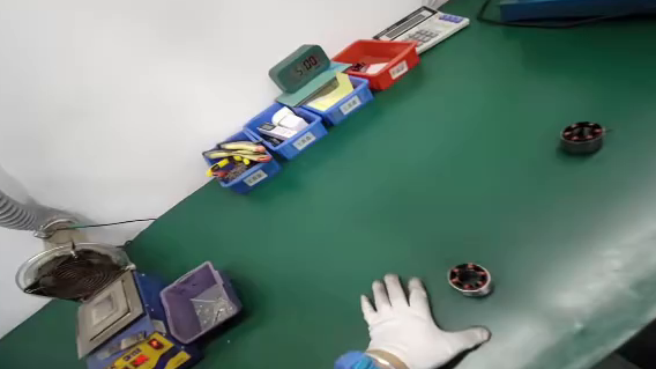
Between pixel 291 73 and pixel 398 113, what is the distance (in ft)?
0.883

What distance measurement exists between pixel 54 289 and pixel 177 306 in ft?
0.727

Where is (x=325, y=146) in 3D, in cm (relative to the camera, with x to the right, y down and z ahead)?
(-1.0, -10.6, 79.8)

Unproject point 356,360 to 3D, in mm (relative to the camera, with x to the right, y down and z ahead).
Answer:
(28, 242, 366)

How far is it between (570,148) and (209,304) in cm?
65.1

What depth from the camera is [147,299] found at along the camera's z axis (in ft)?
1.895

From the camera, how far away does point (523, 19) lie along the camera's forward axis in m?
0.774

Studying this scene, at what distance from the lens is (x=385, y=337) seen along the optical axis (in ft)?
1.400

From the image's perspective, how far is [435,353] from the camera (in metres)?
0.386

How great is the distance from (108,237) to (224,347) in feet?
1.810

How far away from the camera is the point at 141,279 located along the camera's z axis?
62.9cm

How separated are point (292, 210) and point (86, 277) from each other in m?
0.423

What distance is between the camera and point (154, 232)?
33.32 inches

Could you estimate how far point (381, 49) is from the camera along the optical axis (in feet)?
3.077

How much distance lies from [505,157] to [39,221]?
0.938 m

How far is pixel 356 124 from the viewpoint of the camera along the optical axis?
0.810m

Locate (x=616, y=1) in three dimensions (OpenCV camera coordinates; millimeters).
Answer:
(450, -383, 661)

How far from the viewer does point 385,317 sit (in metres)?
0.454
